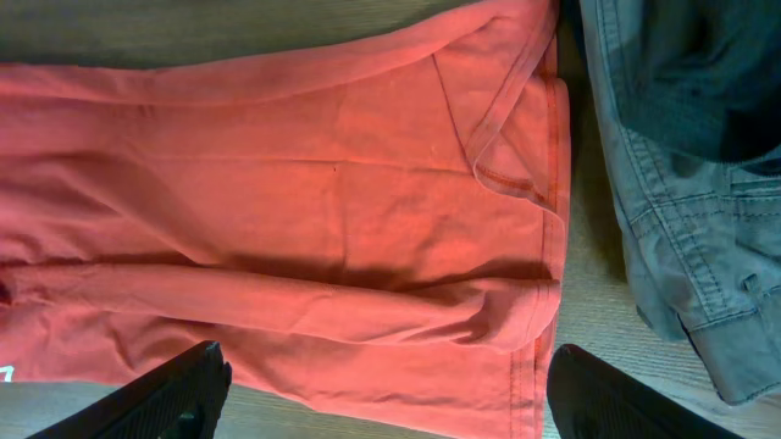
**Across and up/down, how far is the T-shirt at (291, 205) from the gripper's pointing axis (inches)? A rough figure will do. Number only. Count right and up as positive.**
-3, -2

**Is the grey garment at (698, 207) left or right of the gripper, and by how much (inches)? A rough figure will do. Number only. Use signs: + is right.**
6

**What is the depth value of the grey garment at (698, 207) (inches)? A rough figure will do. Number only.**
8

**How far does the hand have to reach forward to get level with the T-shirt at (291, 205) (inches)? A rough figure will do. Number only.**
8

